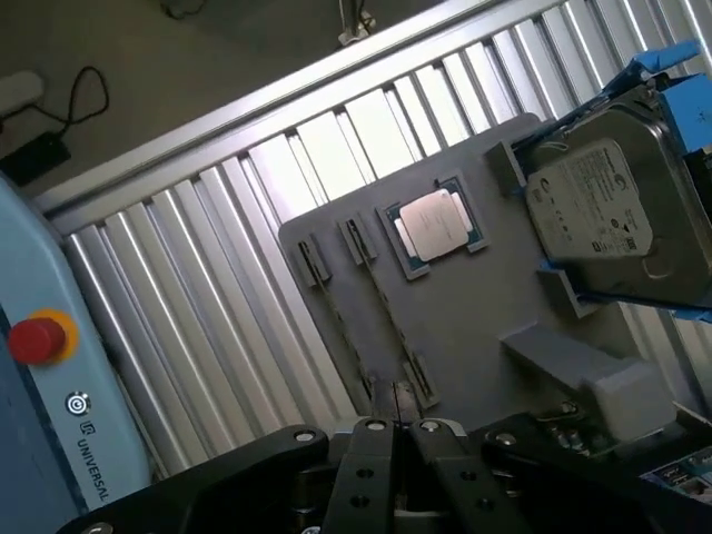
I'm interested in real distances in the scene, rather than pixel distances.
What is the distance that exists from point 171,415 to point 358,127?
0.26 metres

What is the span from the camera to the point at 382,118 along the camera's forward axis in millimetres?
324

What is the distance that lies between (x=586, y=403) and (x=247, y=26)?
1262mm

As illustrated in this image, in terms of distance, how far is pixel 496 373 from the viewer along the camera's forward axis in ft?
1.06

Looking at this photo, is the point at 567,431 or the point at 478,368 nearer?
the point at 567,431

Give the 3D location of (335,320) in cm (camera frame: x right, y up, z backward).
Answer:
(-1.5, -3.6, -32.5)

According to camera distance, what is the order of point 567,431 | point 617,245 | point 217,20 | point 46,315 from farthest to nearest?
point 217,20
point 46,315
point 567,431
point 617,245

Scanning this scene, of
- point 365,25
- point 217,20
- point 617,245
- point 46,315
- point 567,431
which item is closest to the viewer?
point 617,245

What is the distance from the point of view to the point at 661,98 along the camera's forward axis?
6.41 inches

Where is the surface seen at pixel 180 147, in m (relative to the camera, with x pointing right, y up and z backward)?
(-0.131, 0.094, -0.327)

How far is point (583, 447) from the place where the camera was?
0.25 m

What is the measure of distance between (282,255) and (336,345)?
79 mm

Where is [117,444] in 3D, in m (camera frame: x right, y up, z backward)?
(-0.162, -0.117, -0.295)

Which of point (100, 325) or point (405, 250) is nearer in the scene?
point (405, 250)

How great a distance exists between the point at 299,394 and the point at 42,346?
17.2cm

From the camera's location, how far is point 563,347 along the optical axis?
0.25 meters

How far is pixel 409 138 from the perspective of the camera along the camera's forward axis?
1.067 feet

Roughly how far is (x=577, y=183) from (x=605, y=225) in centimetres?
2.7

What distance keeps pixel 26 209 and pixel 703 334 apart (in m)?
0.49

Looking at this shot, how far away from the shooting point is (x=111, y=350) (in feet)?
1.09

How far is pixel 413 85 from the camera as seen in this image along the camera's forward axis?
32.3cm

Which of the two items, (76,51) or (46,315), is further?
(76,51)

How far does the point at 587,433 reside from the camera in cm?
25.8
